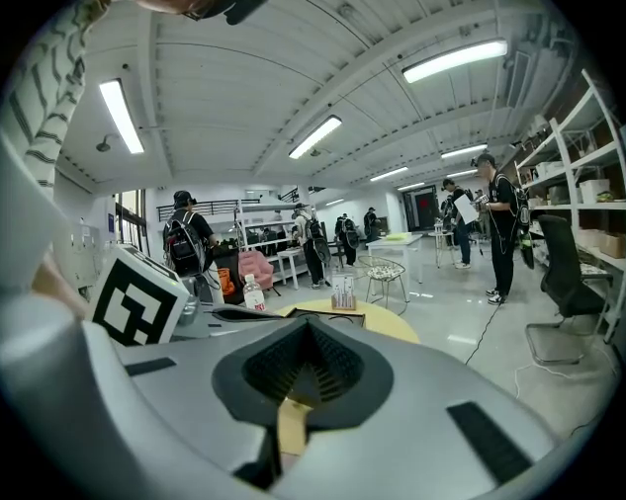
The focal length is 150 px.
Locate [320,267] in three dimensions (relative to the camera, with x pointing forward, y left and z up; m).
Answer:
(2.713, -0.144, -0.316)

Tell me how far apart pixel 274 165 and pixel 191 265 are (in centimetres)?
325.2

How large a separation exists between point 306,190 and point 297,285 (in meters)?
2.824

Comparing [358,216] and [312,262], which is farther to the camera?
[358,216]

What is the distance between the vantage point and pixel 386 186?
438.4 cm

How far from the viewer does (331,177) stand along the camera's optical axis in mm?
4613

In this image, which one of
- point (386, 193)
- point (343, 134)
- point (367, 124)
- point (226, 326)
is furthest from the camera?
point (386, 193)

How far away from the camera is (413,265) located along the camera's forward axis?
284.9cm

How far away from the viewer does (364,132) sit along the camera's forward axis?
2.450 m

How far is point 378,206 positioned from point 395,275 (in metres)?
3.744

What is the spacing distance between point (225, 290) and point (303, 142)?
98.81 inches

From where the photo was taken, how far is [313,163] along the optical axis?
363.5 cm

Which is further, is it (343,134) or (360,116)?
(343,134)

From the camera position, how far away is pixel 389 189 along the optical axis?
4.421m

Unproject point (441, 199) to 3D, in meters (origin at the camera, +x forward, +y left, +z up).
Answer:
(4.070, -4.414, 1.726)

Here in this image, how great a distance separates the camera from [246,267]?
2694mm

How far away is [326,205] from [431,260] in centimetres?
362.7

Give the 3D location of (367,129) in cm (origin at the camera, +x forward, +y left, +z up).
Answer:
(234.6, -106.1, 232.8)

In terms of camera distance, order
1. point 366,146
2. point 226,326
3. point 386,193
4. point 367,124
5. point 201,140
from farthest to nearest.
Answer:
point 386,193 > point 366,146 > point 367,124 > point 201,140 > point 226,326

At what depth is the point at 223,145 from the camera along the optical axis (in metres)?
2.149

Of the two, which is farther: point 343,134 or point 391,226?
point 391,226

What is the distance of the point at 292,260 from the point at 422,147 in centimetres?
435.9

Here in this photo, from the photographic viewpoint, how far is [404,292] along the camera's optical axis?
5.502 ft
